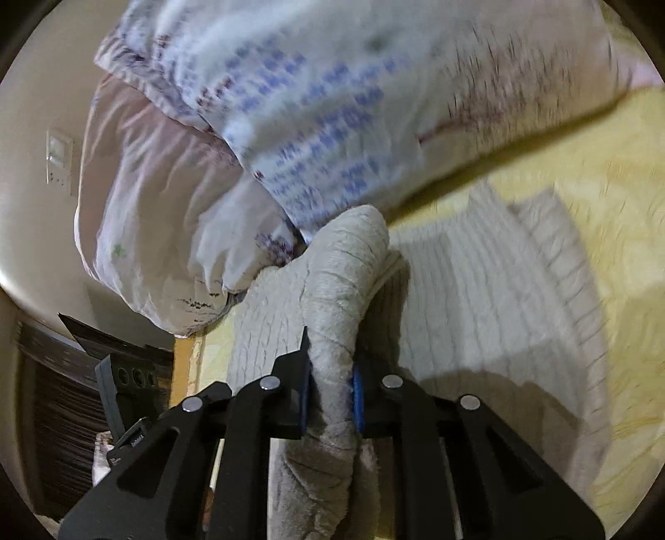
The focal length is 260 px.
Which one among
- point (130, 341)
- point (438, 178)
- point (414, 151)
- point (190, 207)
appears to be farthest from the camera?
point (130, 341)

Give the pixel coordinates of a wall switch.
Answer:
(60, 162)

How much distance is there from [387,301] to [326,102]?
0.128m

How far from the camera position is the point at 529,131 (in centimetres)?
11.9

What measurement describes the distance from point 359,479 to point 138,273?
0.359 m

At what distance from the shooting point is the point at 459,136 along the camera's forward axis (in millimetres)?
131

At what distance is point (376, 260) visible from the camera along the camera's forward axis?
0.417 ft

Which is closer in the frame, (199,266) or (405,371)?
(405,371)

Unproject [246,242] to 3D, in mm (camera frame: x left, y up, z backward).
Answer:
(91, 31, -262)

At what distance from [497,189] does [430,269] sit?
82 mm

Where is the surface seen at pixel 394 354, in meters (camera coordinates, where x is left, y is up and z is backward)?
(-0.035, -0.047, -0.136)

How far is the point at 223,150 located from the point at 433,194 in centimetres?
19.9

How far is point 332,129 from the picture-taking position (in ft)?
0.477

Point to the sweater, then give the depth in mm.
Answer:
(345, 287), 112 mm

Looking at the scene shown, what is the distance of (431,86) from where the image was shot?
10.7 cm

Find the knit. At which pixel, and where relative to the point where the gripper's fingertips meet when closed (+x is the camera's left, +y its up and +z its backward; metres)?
[499, 299], offset (-0.085, 0.022, 0.019)

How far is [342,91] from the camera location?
122 mm

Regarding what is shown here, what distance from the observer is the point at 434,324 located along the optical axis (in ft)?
0.425

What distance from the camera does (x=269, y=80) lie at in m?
0.125

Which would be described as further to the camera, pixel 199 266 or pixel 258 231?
pixel 199 266
